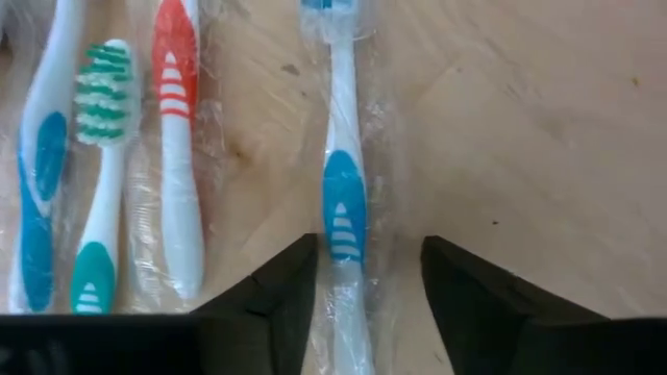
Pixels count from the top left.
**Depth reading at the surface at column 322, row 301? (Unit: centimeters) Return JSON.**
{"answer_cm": 10.6}

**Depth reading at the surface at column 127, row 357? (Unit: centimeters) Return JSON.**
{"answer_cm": 3.5}

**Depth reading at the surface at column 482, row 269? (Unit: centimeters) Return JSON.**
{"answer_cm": 7.6}

